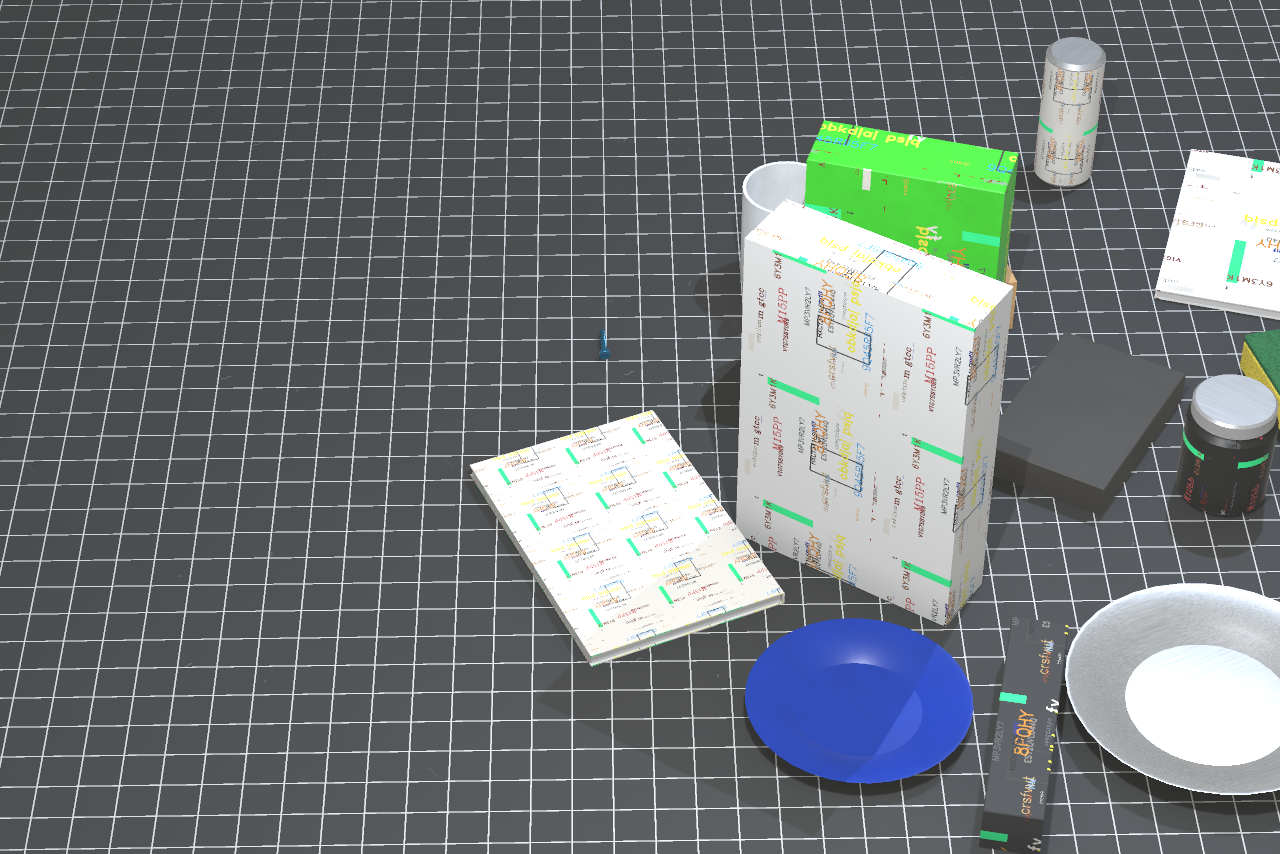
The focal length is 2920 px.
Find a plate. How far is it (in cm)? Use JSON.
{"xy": [1184, 685], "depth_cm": 219.4}
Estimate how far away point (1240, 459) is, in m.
2.297
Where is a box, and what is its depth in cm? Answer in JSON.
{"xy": [869, 408], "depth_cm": 215.9}
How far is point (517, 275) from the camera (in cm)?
258.0
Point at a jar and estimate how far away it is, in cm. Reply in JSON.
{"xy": [1228, 444], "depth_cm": 229.0}
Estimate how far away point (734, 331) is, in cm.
252.0
